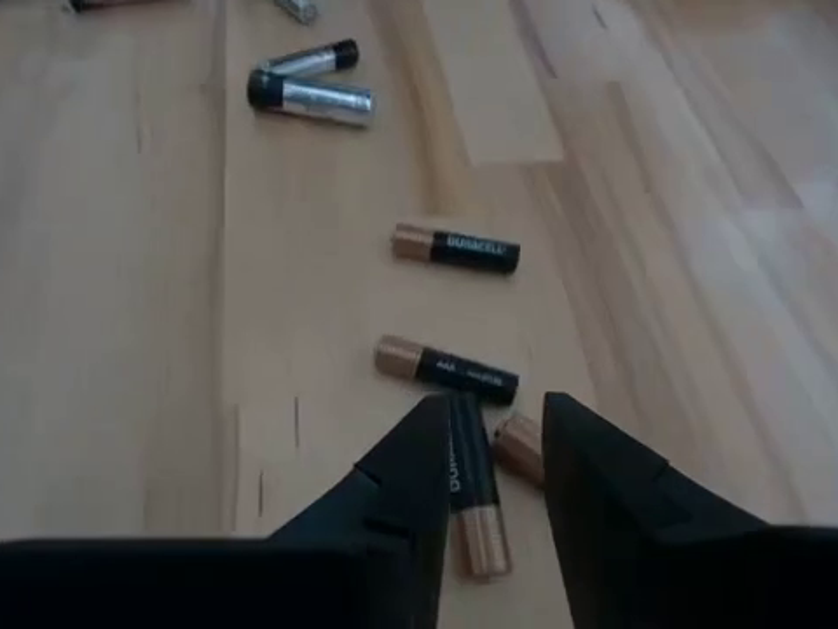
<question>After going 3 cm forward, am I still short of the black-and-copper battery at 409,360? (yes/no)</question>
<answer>Yes.</answer>
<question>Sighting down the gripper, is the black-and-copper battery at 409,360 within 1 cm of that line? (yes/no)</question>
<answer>No.</answer>
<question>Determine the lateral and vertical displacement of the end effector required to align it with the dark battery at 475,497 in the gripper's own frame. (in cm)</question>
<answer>You'd move 0.2 cm right and 3.7 cm down.</answer>
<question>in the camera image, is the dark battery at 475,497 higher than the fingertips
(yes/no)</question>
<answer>No.</answer>
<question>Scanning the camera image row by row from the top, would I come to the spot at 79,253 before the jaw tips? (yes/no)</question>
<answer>Yes.</answer>
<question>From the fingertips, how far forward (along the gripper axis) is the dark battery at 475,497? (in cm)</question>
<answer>Around 2.2 cm forward.</answer>
